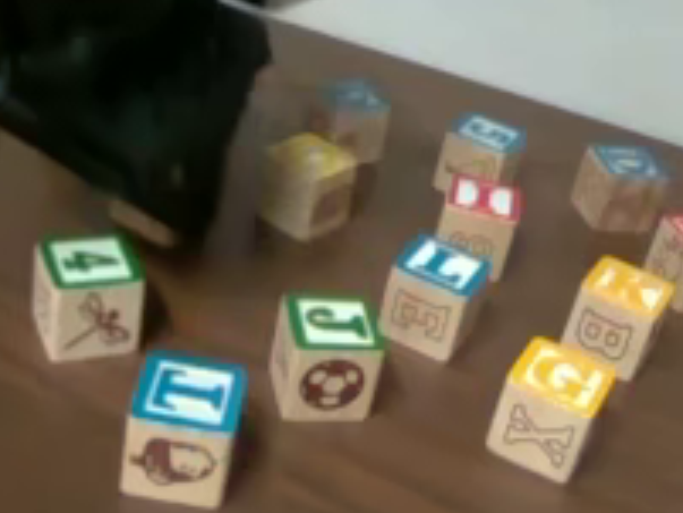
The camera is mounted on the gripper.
Depth reading at the point at (195, 66)?

35.1 centimetres

Along the viewing direction, how far away is the point at (86, 348)?

37.3 centimetres

From the camera's point of view, how much farther is the point at (11, 157) than the point at (113, 331)?

9.9 centimetres

Is the point at (548, 402) more than 20 centimetres from where the picture was taken? (yes/no)

yes

